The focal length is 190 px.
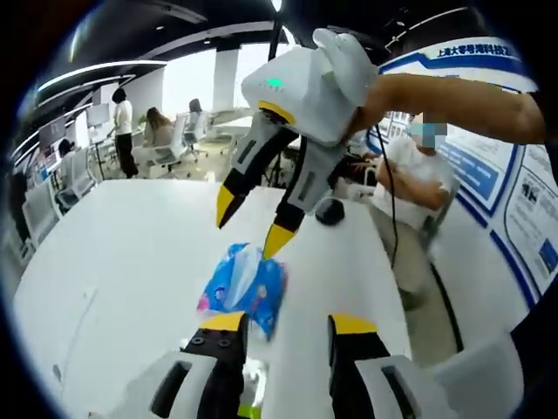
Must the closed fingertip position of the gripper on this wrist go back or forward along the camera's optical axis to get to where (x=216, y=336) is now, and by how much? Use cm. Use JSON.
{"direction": "back", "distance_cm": 5.1}

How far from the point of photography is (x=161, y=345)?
17.4 centimetres

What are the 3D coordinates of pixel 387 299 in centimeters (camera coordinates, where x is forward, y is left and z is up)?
(27.9, -17.8, -12.8)

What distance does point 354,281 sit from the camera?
30.9cm

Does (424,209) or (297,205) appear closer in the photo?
(297,205)

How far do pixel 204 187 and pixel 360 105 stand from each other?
52.4 centimetres

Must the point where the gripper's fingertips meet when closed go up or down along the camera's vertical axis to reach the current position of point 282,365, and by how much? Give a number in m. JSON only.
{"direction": "down", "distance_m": 0.124}

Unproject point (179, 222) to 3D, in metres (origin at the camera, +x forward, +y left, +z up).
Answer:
(0.382, 0.259, 0.015)

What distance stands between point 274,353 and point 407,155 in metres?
1.051

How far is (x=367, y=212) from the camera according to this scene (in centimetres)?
50.2

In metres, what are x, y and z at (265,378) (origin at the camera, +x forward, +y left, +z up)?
(0.172, 0.029, -0.186)

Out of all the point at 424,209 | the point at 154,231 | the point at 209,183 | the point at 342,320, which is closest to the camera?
the point at 342,320

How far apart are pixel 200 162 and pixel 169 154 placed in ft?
2.950

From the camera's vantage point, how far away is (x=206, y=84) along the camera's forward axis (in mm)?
2910

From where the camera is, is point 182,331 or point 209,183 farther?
point 209,183

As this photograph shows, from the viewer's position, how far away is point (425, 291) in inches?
22.54

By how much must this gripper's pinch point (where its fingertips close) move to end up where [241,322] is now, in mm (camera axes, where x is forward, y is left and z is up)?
(-34, 23, -1)

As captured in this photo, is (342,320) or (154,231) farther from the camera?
(154,231)

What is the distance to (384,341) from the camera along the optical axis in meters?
0.217

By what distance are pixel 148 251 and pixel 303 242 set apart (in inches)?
13.02

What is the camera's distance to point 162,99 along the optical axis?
115.01 inches

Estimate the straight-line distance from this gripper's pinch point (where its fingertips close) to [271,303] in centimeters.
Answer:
11.9

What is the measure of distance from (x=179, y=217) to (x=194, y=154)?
308.4 centimetres

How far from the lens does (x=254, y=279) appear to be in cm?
22.3

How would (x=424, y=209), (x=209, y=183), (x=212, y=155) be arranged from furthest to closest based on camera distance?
1. (x=212, y=155)
2. (x=424, y=209)
3. (x=209, y=183)

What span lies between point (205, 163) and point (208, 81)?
7.775ft

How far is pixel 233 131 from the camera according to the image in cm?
170.1
